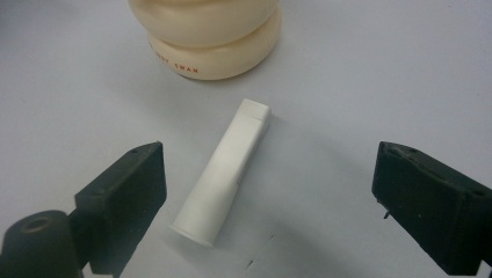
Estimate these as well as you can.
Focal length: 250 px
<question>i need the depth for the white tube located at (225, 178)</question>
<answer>About 13.6 cm from the camera.</answer>
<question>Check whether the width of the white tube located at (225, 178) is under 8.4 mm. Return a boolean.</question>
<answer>false</answer>
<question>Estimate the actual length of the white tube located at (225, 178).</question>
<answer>8.6 cm end to end.</answer>
